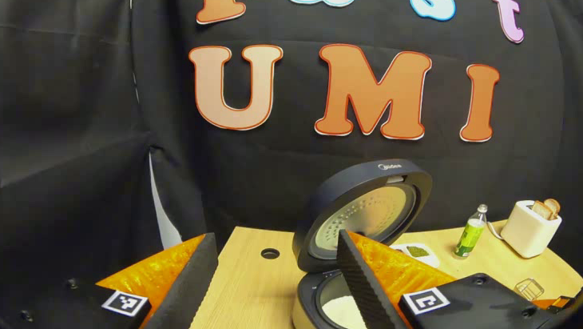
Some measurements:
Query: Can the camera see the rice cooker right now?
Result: Yes.
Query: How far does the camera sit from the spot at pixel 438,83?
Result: 70.4 cm.
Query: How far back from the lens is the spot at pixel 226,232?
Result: 111.0 cm.
